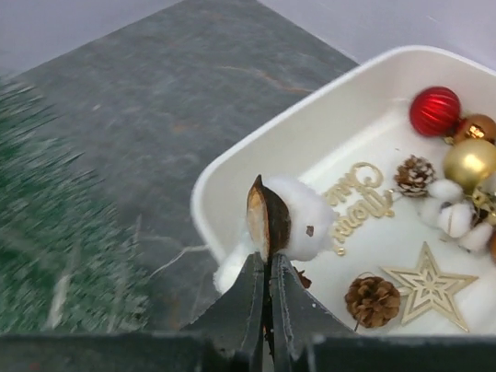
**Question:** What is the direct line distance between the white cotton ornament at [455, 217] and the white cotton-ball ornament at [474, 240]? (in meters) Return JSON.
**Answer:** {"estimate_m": 0.030}

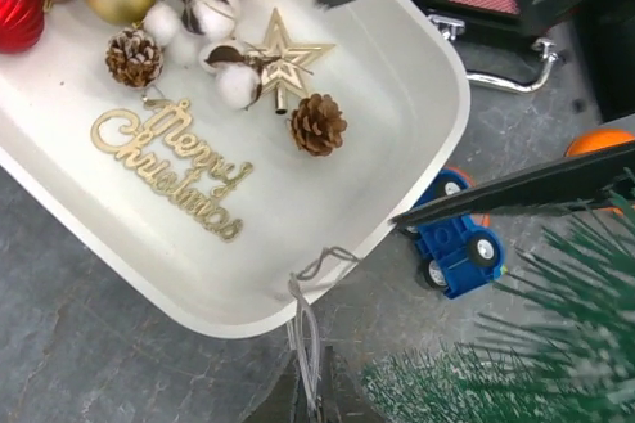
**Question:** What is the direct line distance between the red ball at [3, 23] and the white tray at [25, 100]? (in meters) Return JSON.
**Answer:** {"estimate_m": 0.055}

